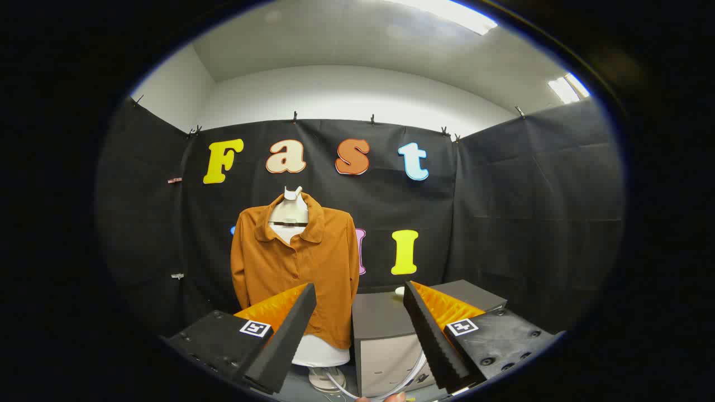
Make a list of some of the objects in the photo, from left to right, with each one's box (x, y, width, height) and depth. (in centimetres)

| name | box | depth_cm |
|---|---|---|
| yellow letter | [203, 139, 41, 45] | 85.0 |
| brown shirt | [231, 193, 128, 156] | 54.2 |
| yellow letter | [266, 140, 41, 34] | 95.1 |
| orange letter | [335, 139, 35, 36] | 101.4 |
| yellow letter | [391, 230, 27, 45] | 103.0 |
| blue white letter | [398, 142, 30, 38] | 107.1 |

